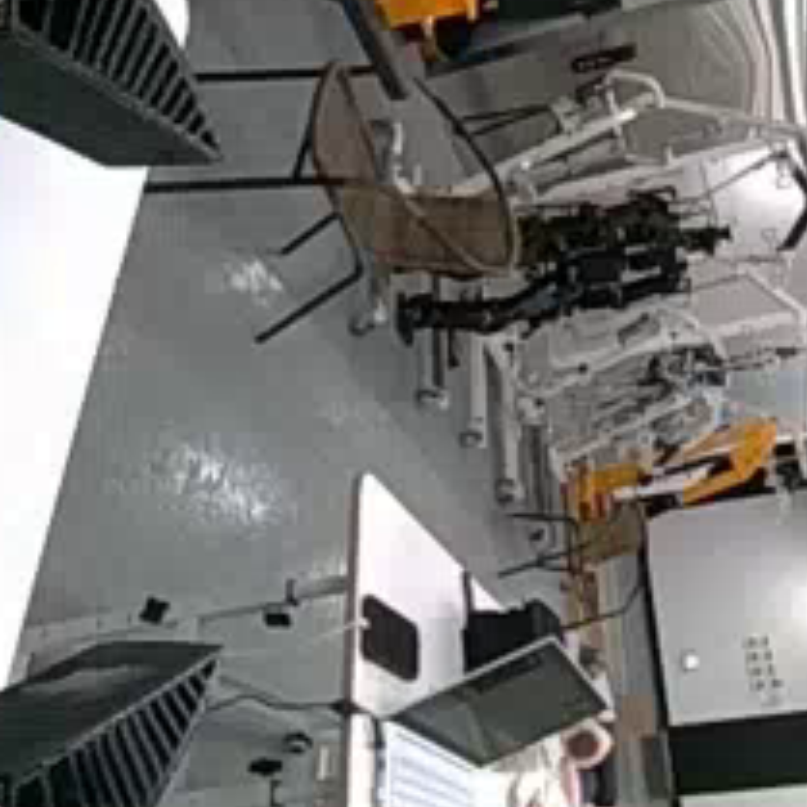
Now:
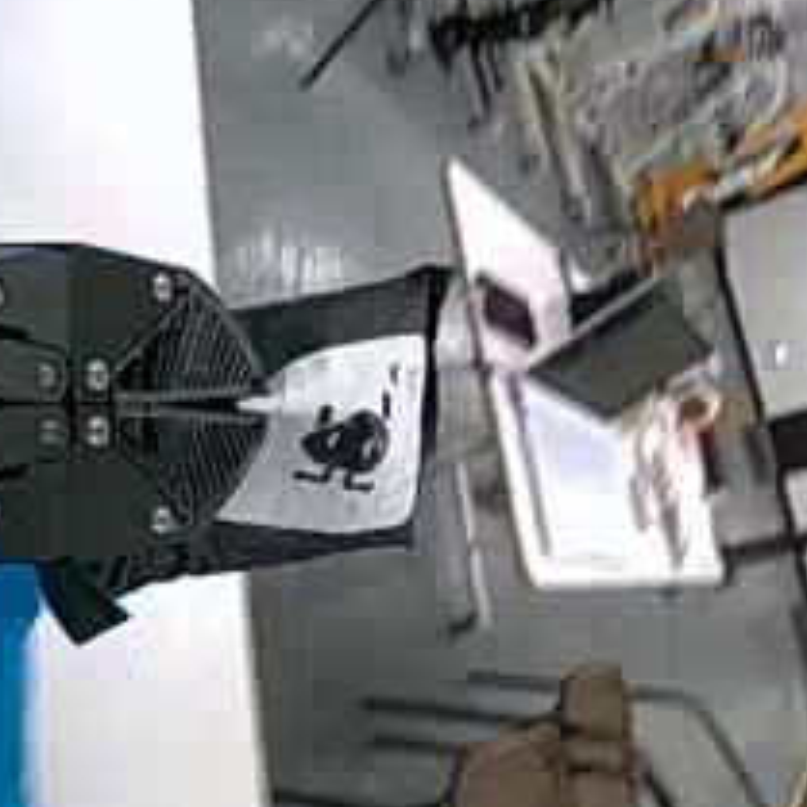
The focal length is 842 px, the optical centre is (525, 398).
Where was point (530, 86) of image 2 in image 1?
[485, 368]
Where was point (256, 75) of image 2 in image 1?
[214, 320]
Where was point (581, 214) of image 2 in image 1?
[511, 494]
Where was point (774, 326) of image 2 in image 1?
[687, 634]
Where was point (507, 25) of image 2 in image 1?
[470, 319]
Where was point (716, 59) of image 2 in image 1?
[660, 377]
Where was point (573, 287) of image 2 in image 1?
[473, 608]
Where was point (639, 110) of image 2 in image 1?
[584, 405]
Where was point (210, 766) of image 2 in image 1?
out of view
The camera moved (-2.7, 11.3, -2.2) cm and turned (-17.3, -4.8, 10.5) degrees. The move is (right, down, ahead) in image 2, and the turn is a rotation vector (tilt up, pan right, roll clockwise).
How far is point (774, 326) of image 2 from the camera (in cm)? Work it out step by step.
Match in image 1: (687, 634)
Lens distortion: small
Without the rotation = (687, 634) rotated by (17.3, 4.8, -10.5) degrees = (772, 338)
Shift in y = 338 - 326 = 12 px
Pixels from centre = 338 - 398 = -60 px
Depth = (focal length * move down - pixels from centre * move ahead) / shift = (842 * 11.3 - (-60) * (-2.2)) / 12 = (9514.6 - 132) / 12 = 9382.6 / 12 = 781.9 cm
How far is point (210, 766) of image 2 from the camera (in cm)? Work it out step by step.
Match in image 1: out of view, so can't triangulate
Estimated depth: about 42.3 cm
